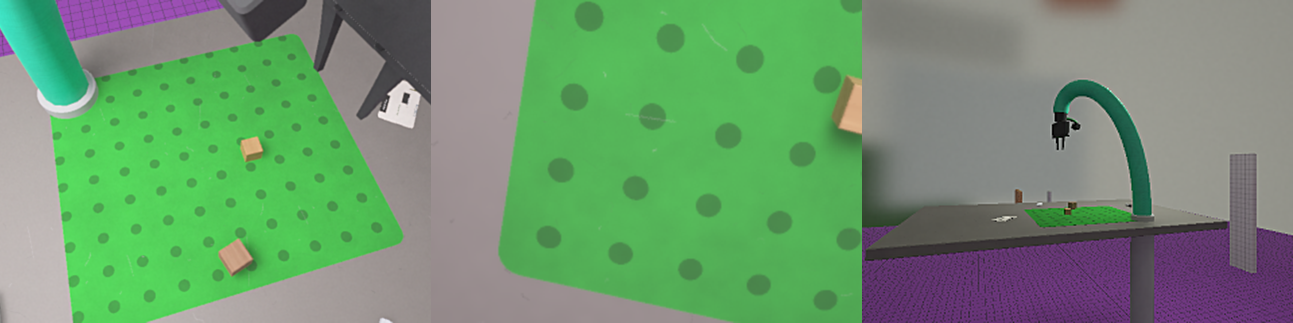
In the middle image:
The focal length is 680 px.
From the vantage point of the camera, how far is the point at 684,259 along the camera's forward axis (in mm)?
414

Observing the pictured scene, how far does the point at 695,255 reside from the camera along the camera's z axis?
0.413 metres

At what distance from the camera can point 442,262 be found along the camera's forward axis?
0.428 m

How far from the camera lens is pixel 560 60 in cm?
38.2

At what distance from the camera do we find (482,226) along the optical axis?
1.370ft

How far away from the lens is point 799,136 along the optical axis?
0.384 metres
